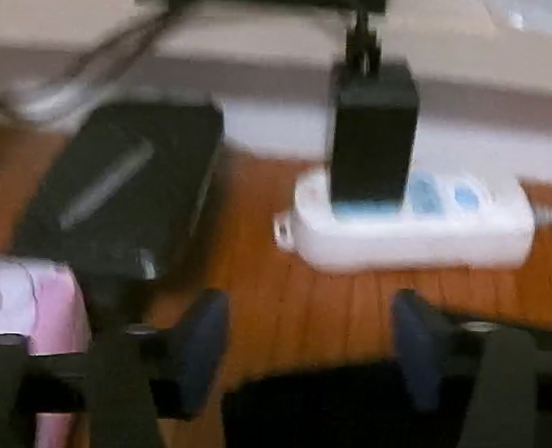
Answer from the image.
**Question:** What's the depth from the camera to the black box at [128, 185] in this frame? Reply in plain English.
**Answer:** 260 mm.

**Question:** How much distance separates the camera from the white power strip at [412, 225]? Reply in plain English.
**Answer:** Its depth is about 297 mm.

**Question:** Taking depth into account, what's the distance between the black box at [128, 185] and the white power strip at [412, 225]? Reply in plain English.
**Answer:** I'd say 136 mm.

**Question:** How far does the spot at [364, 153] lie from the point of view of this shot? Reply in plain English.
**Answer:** I'd say 276 mm.

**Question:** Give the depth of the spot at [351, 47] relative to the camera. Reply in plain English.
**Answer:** Close to 264 mm.

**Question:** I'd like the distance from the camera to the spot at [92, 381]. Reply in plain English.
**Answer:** About 93 mm from the camera.

